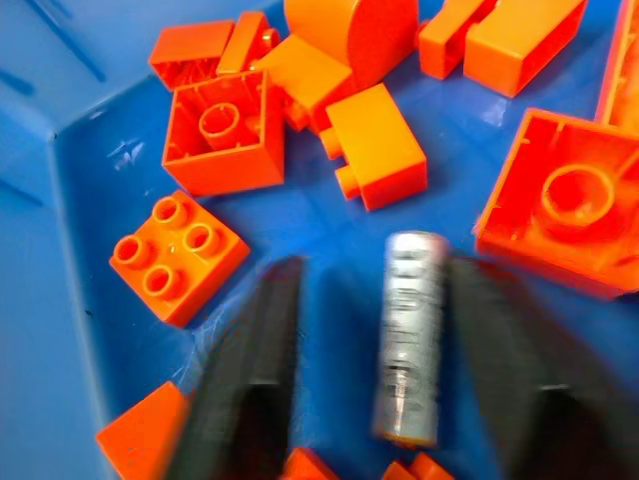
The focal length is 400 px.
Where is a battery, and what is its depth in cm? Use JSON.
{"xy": [408, 335], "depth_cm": 9.1}
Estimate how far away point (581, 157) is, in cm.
9.7
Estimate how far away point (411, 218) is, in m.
0.11
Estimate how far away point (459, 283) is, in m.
0.09
